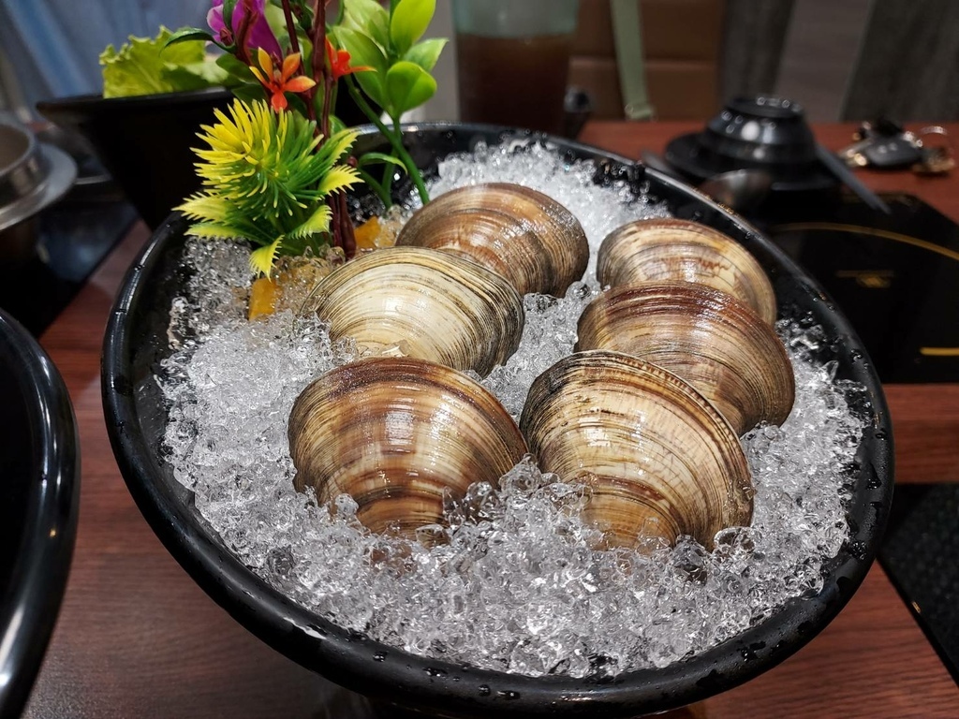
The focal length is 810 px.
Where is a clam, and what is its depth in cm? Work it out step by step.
Pixel: (399, 440)
Edge pixels: (289, 438), (523, 442)
Apparent size = sqrt((523 - 289)^2 + (442 - 438)^2) = 234 px
Physical size: about 8.1 cm
Distance = focal length * physical size / apparent size = 810 * 8.1 / 234 = 28.0 cm
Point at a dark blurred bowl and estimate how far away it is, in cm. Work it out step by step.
Pixel: (144, 142)
Edge pixels: (36, 106), (196, 159)
Apparent size = sqrt((196 - 36)^2 + (159 - 106)^2) = 169 px
Physical size: about 9.2 cm
Distance = focal length * physical size / apparent size = 810 * 9.2 / 169 = 44.1 cm
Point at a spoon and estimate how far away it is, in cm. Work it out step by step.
Pixel: (738, 188)
Edge pixels: (700, 190), (771, 185)
Apparent size = sqrt((771 - 700)^2 + (190 - 185)^2) = 71 px
Physical size: about 5.6 cm
Distance = focal length * physical size / apparent size = 810 * 5.6 / 71 = 63.9 cm
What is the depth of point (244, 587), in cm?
23.7
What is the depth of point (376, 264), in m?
0.328
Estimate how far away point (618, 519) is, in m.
0.277
